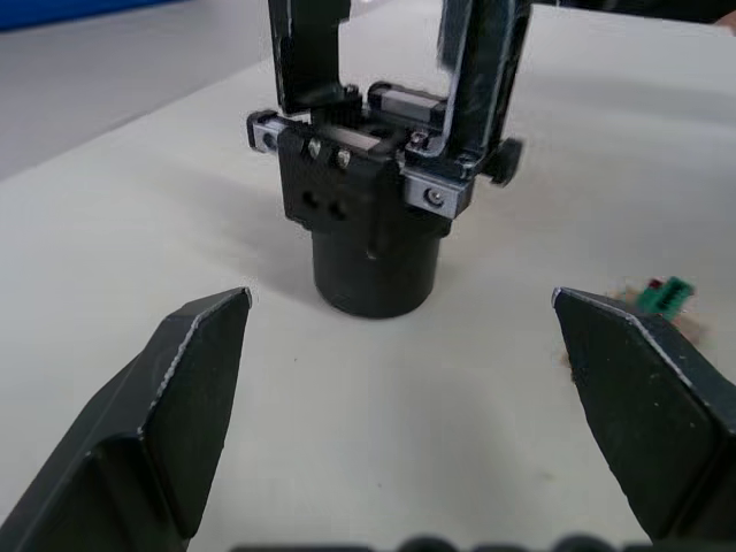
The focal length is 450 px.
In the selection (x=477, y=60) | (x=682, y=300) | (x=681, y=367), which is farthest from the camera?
(x=682, y=300)

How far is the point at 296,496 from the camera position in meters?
0.119

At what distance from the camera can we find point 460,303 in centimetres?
17.2

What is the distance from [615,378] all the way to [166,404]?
0.074 meters

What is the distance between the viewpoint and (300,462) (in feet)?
0.412

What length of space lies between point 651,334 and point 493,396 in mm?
75

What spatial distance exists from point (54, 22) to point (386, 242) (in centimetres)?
50.2

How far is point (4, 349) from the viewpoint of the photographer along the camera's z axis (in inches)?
6.12

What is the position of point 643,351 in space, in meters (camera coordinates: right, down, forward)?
(0.044, 0.012, 0.071)

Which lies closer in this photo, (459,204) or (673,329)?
(673,329)

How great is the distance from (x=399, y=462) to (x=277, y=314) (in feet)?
0.231

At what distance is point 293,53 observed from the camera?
13.4 centimetres

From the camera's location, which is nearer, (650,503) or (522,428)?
(650,503)

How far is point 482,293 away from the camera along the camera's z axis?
17.6 centimetres

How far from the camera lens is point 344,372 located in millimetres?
148

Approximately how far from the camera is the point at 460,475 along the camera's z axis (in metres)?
0.123

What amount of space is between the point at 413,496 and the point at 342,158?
0.093 m

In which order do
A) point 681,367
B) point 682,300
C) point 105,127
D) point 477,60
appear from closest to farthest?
point 681,367, point 477,60, point 682,300, point 105,127

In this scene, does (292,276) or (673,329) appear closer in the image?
(673,329)

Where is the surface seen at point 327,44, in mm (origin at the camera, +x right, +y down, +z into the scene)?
(-13, -71, 138)

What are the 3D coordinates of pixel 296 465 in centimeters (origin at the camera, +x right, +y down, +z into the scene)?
(-2.0, 5.3, 12.5)

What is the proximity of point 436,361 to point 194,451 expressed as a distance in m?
0.095

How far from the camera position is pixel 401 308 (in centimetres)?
16.3
